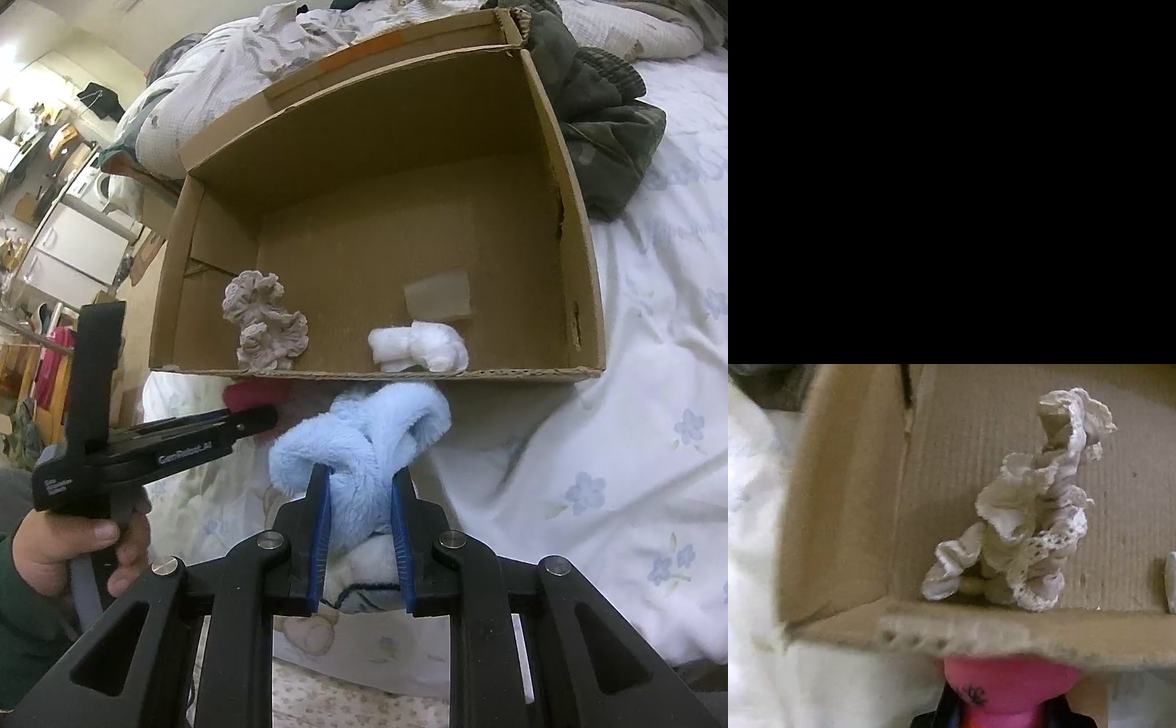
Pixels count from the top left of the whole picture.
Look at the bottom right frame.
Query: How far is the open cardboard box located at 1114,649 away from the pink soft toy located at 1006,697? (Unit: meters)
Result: 0.043 m
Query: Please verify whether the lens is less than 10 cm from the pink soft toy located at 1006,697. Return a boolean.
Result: true
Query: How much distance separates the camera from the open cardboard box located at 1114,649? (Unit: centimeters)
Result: 5.2 cm
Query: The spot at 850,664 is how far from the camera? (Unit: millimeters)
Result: 121 mm
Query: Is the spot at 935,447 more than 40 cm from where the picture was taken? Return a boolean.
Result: false
